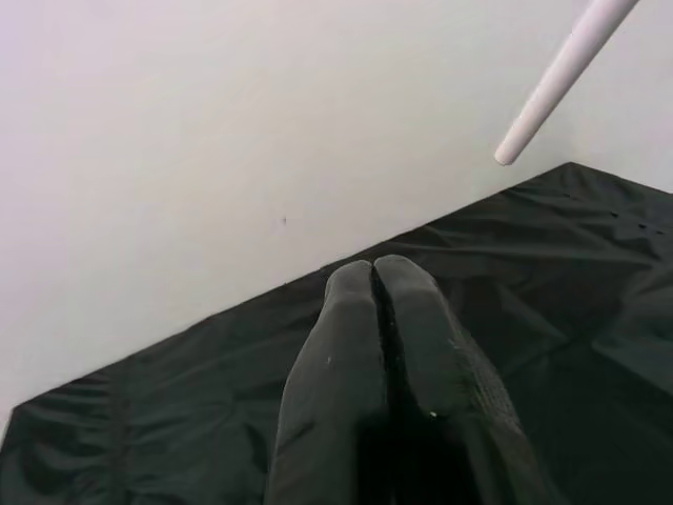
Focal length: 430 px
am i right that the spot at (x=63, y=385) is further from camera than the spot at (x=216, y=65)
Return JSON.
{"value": true}
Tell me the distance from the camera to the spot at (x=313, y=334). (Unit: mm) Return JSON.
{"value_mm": 73}
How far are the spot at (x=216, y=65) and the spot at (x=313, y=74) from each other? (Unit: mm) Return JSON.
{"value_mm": 108}
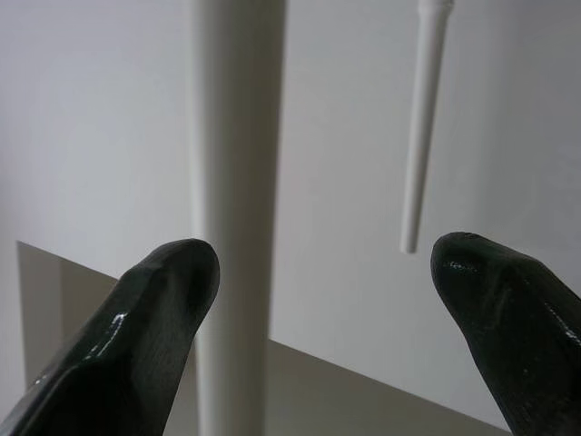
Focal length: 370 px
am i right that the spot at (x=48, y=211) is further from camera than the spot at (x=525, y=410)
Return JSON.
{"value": true}
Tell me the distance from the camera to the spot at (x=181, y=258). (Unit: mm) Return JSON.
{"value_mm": 84}
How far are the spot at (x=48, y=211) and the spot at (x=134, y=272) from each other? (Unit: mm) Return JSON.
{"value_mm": 901}
